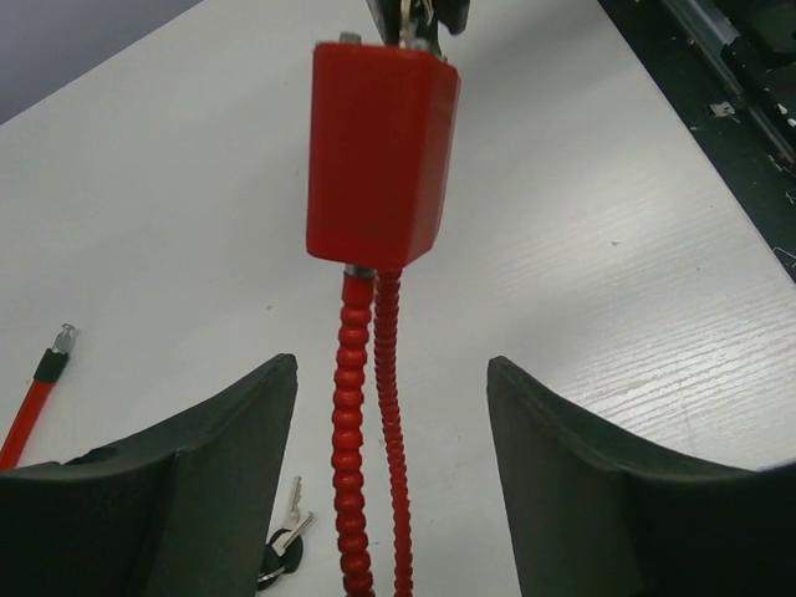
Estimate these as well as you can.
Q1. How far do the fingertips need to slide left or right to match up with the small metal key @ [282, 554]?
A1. Left by 2.6 in

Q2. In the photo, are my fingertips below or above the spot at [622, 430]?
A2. Above

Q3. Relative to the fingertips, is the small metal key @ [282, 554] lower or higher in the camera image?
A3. Lower

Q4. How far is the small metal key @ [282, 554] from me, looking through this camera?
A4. About 11.0 in

